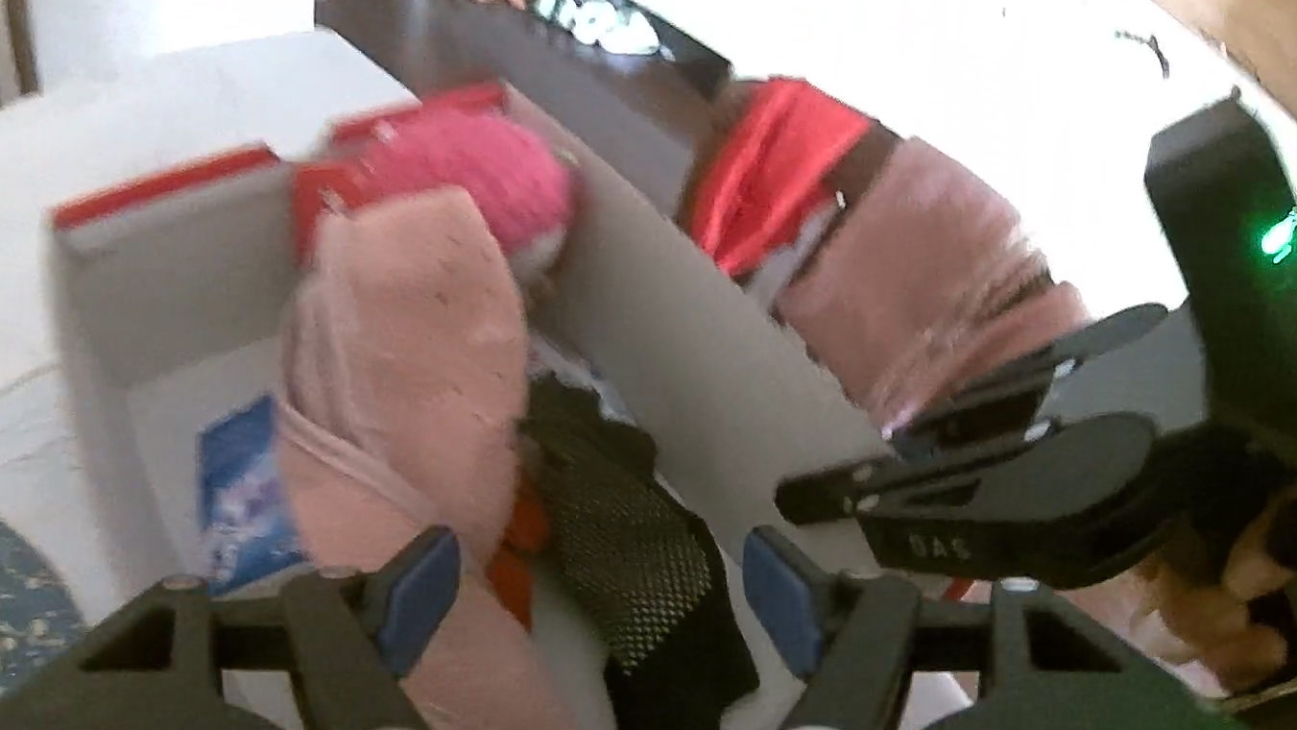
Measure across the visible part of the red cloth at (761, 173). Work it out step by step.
Actual span ~ 10.2 cm
Opposite edges: (721, 149), (817, 208)
Span in the image = sqrt((817 - 721)**2 + (208 - 149)**2) = 113 px
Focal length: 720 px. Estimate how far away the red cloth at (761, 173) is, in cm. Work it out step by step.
Distance = focal length * actual span / span in the image = 720 * 10.2 / 113 = 65.0 cm
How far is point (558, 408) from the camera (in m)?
0.267
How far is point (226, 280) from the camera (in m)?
0.279
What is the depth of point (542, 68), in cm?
207.8
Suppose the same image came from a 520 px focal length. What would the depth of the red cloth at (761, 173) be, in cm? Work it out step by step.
Distance = focal length * actual span / span in the image = 520 * 10.2 / 113 = 46.9 cm
